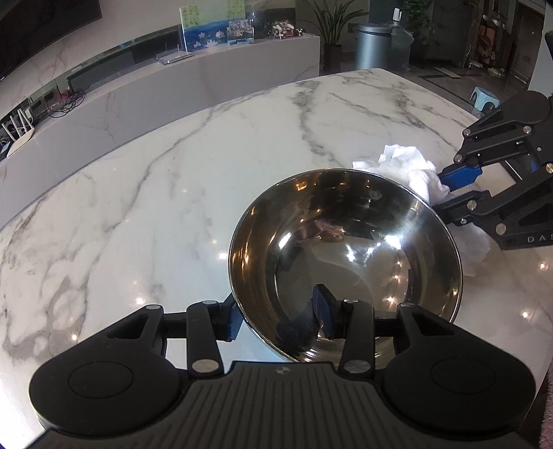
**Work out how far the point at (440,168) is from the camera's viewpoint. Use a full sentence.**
The distance between the camera and the point at (440,168) comes out to 28.6 cm.

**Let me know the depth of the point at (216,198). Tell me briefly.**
The depth of the point at (216,198) is 25.7 cm.

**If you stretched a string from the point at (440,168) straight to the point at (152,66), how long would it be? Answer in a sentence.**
As the crow flies, the point at (440,168) to the point at (152,66) is 141.4 cm.

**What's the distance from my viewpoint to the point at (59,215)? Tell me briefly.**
The depth at the point at (59,215) is 25.5 cm.

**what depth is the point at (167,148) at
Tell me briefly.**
The point at (167,148) sits 32.3 cm from the camera.

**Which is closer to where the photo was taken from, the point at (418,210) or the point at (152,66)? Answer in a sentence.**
In the depth comparison of the point at (418,210) and the point at (152,66), the closer one is the point at (418,210).

